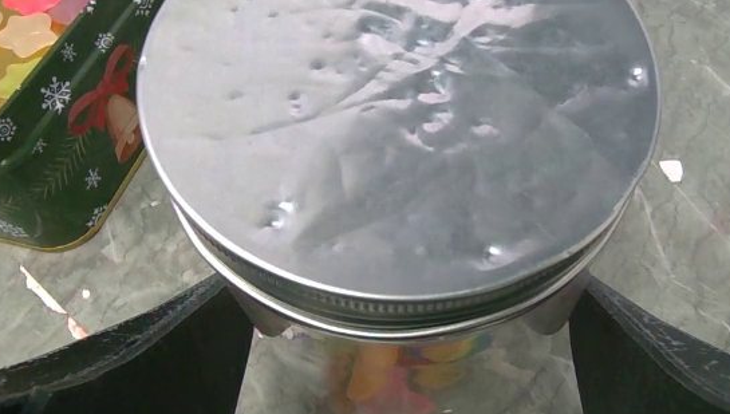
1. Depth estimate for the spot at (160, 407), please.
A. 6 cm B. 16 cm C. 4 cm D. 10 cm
D.
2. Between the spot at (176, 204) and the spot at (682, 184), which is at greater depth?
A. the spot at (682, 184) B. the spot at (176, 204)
A.
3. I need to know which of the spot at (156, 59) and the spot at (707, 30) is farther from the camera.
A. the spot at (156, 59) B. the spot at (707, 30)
B.
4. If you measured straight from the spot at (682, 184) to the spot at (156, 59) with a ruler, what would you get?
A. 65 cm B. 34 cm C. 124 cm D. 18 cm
D.
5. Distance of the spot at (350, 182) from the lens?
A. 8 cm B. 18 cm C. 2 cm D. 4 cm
A.
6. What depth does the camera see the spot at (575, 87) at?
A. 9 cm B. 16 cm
A.
